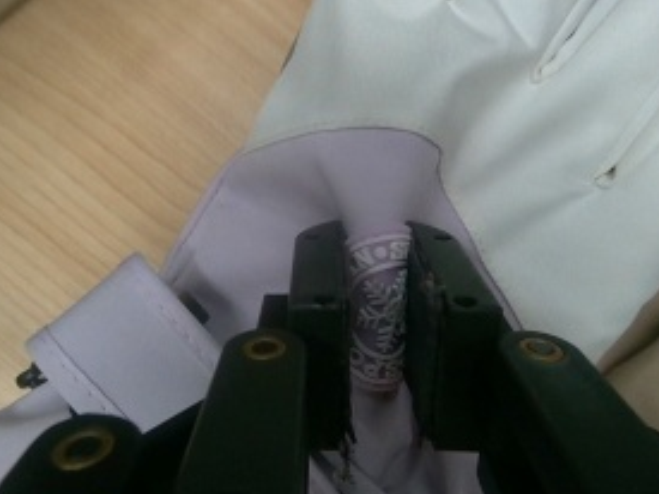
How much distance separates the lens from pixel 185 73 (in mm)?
216

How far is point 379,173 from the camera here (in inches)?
4.49

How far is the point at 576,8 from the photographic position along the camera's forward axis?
156 mm

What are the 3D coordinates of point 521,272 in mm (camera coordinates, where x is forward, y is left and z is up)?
(144, -52, -7)

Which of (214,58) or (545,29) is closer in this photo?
(545,29)

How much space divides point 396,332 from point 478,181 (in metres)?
0.07

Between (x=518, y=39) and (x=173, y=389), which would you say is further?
(x=518, y=39)

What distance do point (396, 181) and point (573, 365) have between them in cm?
5.7

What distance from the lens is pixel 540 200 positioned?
0.15m

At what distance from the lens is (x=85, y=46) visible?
0.22 metres

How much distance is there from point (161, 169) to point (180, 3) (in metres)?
0.08

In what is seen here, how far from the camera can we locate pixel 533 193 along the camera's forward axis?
14.7cm

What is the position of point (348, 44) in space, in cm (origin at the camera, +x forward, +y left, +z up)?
(14.3, -0.5, 5.6)

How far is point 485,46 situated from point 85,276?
0.513 feet

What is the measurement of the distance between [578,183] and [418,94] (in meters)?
0.05

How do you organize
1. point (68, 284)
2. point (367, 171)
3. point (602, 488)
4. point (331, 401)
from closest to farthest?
point (602, 488), point (331, 401), point (367, 171), point (68, 284)

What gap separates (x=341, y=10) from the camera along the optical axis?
14.8 centimetres

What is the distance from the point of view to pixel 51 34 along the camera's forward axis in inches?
8.62

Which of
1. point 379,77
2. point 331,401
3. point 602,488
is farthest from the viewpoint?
point 379,77

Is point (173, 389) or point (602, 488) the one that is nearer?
point (602, 488)

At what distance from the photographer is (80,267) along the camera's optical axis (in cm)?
19.0

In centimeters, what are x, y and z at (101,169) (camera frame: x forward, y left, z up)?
(20.2, 8.9, 3.1)

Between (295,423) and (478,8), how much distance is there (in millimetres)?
138
